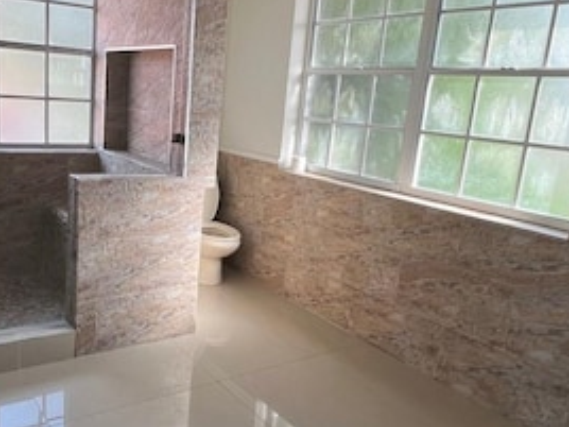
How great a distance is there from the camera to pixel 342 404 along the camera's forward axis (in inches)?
103

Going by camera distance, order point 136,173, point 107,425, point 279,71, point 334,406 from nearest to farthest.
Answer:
point 107,425, point 334,406, point 136,173, point 279,71

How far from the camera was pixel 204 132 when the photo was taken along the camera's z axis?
289 centimetres

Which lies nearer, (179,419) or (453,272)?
(179,419)

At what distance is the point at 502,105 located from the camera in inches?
108

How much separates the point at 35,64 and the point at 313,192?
6.59 ft

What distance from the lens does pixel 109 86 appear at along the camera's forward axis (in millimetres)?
3531

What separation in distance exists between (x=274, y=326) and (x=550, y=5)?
218 centimetres

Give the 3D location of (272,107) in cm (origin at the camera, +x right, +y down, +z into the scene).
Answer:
(-12, -74, 379)

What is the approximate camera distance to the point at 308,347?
3149 millimetres

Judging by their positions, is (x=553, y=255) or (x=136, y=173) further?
(x=136, y=173)

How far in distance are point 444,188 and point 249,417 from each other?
1.54 meters

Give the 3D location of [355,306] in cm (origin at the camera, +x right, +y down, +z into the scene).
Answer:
(39, 56, 335)

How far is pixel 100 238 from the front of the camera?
2.67m

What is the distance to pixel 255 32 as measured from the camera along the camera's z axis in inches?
154

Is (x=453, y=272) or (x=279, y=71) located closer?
(x=453, y=272)

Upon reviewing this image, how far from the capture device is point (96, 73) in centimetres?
360

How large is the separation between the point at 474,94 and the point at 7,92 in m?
2.77

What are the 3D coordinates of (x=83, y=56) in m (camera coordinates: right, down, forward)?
(-1.40, -1.08, 3.56)

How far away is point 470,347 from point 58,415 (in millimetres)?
1945

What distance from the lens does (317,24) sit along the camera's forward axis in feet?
11.8

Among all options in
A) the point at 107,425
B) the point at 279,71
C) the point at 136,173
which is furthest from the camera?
the point at 279,71

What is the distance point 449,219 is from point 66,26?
267 centimetres
